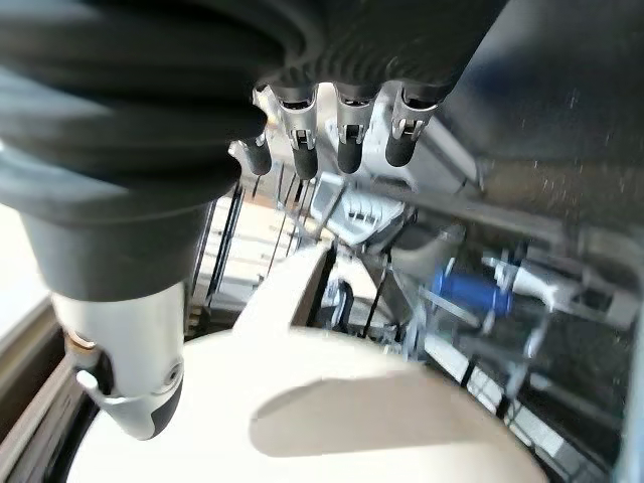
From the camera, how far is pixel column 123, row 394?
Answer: 70 mm
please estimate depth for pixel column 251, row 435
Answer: 82 mm
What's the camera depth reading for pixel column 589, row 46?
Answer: 66 mm
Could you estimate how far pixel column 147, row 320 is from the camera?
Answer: 66 mm
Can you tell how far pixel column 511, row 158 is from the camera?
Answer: 80 mm
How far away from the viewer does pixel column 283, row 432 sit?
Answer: 80 mm
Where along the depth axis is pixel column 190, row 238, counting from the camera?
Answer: 65 mm
